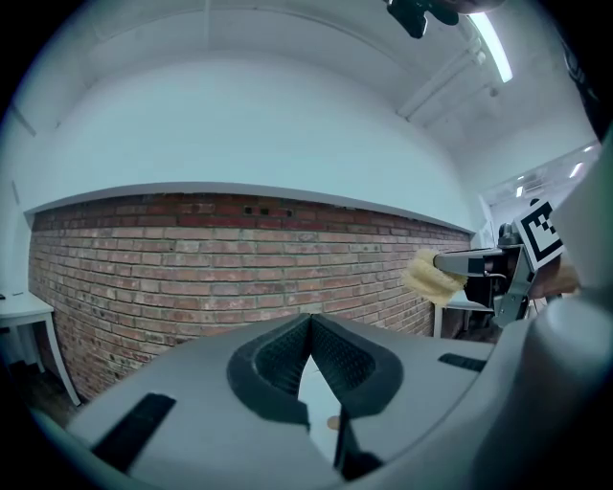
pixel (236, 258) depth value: 57.0cm
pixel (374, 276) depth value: 79.7cm
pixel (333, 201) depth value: 69.9cm
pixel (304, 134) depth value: 64.0cm
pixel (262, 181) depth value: 52.4cm
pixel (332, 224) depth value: 76.1cm
